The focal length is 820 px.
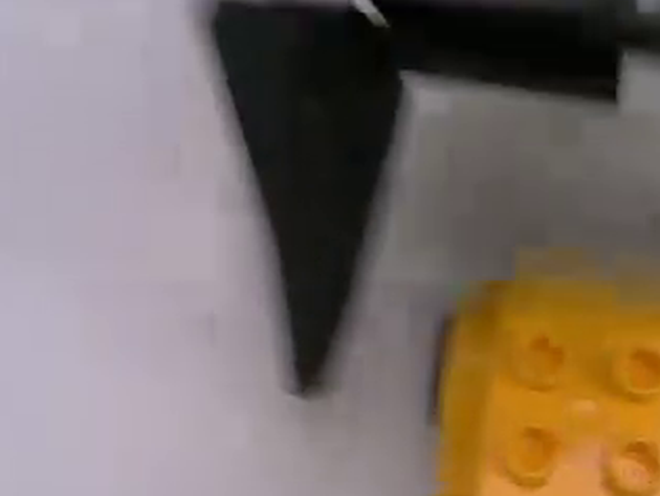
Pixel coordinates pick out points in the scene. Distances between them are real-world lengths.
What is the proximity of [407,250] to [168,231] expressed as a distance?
6.1 cm

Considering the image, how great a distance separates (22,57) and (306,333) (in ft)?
0.484

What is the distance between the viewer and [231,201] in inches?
8.67

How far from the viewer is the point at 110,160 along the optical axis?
0.764 feet

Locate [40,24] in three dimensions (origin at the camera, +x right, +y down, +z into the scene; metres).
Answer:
(-0.084, -0.065, 0.265)

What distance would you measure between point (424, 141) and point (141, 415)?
0.099 meters

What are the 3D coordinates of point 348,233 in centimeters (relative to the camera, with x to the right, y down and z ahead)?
(0.4, -0.3, 15.7)

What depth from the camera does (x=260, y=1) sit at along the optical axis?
138 millimetres

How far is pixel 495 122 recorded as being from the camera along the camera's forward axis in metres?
0.222

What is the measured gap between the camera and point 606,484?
11.5 centimetres

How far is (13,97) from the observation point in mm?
250

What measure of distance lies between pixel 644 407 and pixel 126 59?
186mm

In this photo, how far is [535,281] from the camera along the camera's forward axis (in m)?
0.146

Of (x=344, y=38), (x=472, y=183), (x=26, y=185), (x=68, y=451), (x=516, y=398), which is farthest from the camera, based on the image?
(x=26, y=185)

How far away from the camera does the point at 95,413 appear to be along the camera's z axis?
19.4cm

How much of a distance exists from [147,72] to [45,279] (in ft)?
0.227

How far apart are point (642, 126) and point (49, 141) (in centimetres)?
16.1

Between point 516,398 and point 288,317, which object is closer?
point 516,398

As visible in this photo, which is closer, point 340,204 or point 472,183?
point 340,204

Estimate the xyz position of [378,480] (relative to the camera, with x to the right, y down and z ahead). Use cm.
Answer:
(1.0, 5.0, 17.5)

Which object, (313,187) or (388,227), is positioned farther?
(388,227)

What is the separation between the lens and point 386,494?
17.3 centimetres

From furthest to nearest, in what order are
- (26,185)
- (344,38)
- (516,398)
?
1. (26,185)
2. (344,38)
3. (516,398)
